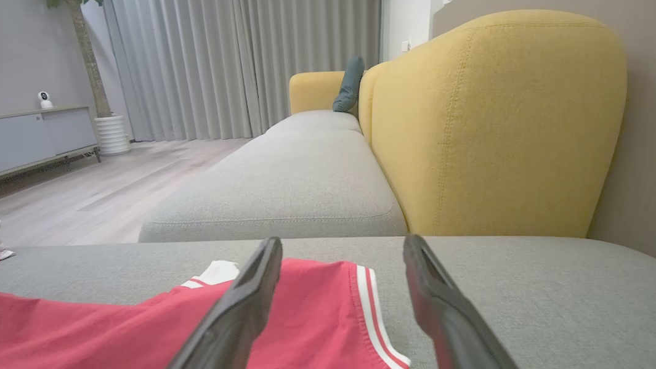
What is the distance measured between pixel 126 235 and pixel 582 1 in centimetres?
166.3

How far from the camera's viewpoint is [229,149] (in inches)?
124.62

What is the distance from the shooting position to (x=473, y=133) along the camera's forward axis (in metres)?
0.478

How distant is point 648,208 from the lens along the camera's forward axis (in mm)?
436

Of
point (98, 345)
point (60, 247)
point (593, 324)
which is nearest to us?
point (98, 345)

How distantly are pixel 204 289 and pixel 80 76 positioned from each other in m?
3.877

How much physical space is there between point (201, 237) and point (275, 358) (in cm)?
44.8

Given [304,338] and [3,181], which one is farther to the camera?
[3,181]

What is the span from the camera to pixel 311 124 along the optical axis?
1822 millimetres

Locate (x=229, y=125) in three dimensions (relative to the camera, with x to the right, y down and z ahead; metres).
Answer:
(-1.202, -0.705, 3.857)

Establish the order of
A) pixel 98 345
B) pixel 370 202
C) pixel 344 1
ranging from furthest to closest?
pixel 344 1
pixel 370 202
pixel 98 345

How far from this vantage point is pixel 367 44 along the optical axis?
11.666 ft

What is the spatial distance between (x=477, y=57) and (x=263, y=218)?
452 millimetres

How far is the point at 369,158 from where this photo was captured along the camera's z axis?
1.009 meters

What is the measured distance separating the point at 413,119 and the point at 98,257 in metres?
0.581

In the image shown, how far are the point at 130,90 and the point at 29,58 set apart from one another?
1180 mm

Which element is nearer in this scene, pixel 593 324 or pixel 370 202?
pixel 593 324

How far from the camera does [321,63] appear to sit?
364.1cm

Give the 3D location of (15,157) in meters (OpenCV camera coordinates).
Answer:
(-2.124, -0.188, 2.076)

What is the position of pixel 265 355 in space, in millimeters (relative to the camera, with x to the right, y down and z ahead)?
(-43, 117, 198)

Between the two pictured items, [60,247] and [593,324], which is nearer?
[593,324]

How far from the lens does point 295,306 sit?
0.725ft

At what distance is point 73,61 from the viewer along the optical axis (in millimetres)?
3032
